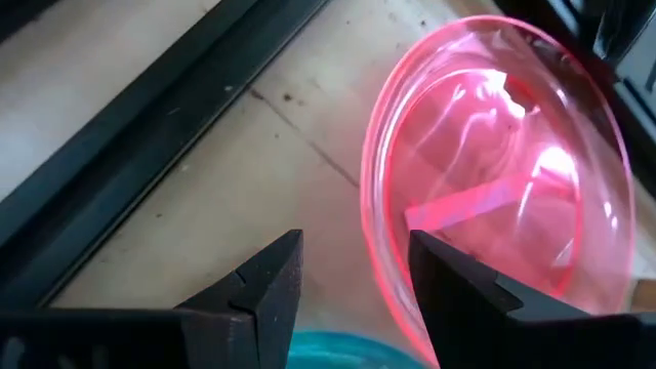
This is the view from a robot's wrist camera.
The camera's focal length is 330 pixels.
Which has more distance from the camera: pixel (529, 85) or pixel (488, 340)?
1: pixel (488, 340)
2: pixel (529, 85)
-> 2
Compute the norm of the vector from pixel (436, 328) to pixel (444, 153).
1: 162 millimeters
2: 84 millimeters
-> 2
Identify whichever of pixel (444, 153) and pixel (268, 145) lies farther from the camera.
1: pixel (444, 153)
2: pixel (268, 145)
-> 1
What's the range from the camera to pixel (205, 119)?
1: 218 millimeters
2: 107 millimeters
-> 2
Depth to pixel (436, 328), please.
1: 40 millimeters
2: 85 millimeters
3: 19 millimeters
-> 2
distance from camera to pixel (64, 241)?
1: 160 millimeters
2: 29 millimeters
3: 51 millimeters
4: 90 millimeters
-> 4
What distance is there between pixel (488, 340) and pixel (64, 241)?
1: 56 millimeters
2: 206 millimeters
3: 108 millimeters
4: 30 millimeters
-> 3
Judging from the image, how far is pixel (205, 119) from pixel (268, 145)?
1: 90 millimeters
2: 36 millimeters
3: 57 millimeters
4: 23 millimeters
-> 4
